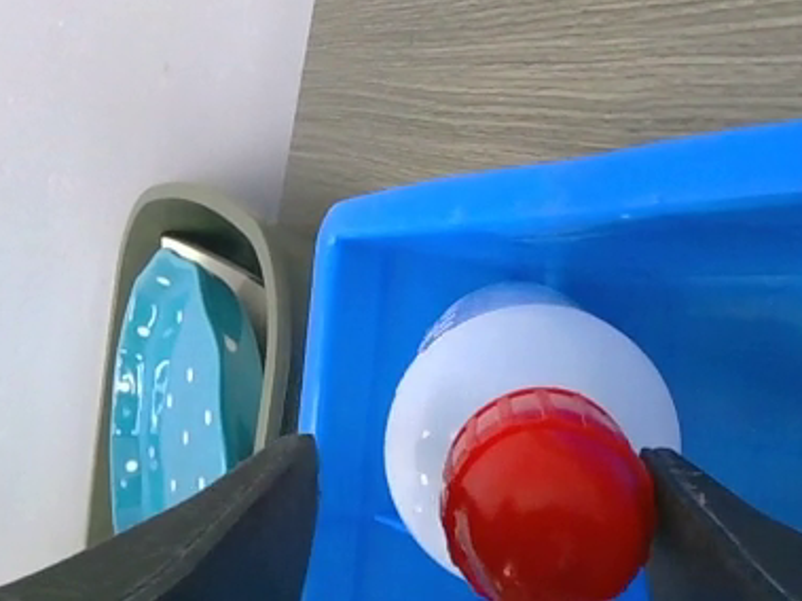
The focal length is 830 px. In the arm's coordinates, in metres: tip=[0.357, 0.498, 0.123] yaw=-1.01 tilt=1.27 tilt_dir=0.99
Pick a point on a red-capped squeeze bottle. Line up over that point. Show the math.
Red-capped squeeze bottle: at (549, 494)
Where the gripper would land: (783, 485)
Offset right in the image ≈ 0.030 m (measured in the arm's xy plane; from this camera angle, the point appears left of the landing spot)
Offset up in the image ≈ -0.005 m
Image right, in the arm's axes = (cos(yaw), sin(yaw)) = (cos(-1.01), sin(-1.01)) = (0.532, -0.847)
Image up, in the arm's axes = (-sin(yaw), cos(yaw)) = (0.847, 0.532)
Move = offset right × image right + offset up × image up = 0.030 × (0.532, -0.847) + (-0.005) × (0.847, 0.532) = (0.012, -0.028) m
Goal = tip + move = (0.357, 0.498) + (0.012, -0.028) = (0.369, 0.470) m
Length of the move = √(0.012² + (-0.028)²) = 0.030 m
Lined up to begin with (within 0.02 m)? 0.030 ≥ 0.02, so no
